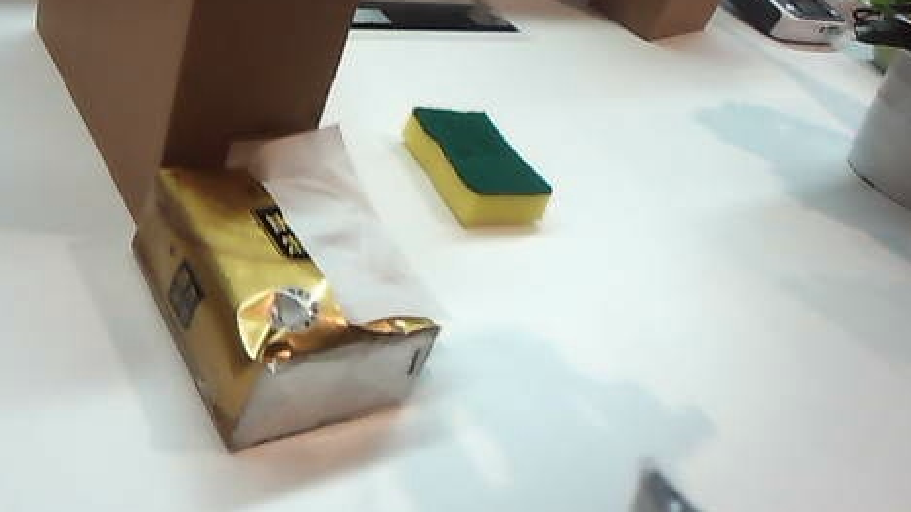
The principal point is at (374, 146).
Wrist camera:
Provide the 3D position vector of the sponge in the camera's frame, axes x right, y down, z forward, in cm.
(7.8, 2.8, 60.2)
